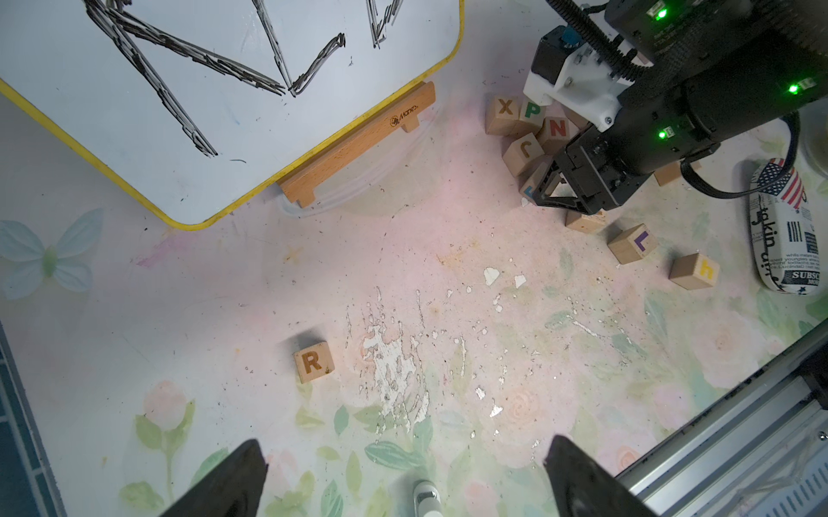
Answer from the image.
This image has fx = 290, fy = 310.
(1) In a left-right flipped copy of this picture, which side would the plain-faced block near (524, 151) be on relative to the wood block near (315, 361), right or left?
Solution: left
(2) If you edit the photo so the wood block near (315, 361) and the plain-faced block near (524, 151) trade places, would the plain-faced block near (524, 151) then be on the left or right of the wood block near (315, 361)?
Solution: left
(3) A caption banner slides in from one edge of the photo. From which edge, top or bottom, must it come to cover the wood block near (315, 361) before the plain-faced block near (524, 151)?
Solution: bottom
